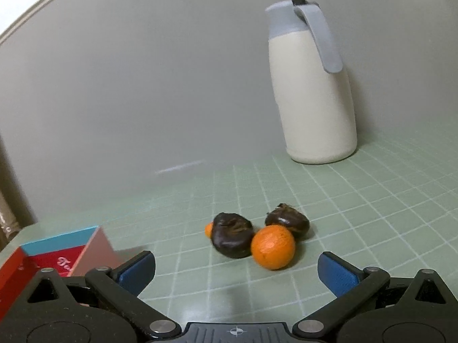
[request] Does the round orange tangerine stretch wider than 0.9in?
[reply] yep
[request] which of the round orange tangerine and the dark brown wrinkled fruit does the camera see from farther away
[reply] dark brown wrinkled fruit
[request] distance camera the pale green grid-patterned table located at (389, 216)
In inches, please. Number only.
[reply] 9.0
